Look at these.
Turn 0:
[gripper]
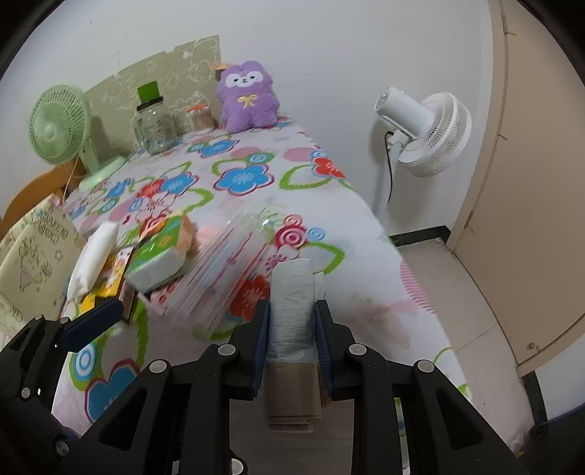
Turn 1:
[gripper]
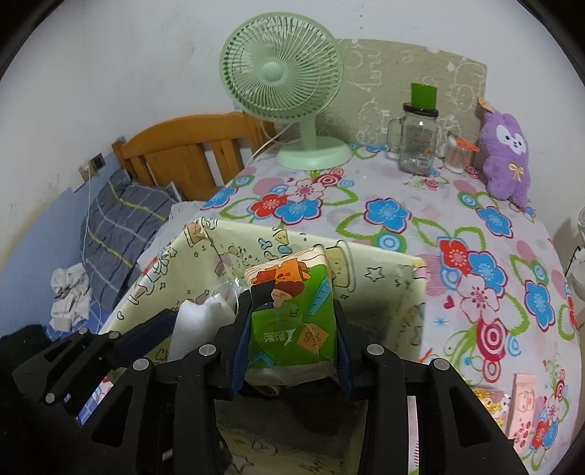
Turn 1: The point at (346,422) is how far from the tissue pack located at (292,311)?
approx. 10.5 cm
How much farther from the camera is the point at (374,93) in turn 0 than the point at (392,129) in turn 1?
10.2 cm
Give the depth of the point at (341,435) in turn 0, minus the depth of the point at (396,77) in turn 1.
-27.0 cm
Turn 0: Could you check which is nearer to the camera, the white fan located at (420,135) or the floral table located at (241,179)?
the floral table
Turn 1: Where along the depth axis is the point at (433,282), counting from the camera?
approx. 22.1 cm
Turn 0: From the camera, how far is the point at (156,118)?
approx. 38.9 cm
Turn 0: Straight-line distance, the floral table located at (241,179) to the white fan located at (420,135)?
approx. 51.0 cm
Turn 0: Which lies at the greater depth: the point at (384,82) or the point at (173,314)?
the point at (384,82)
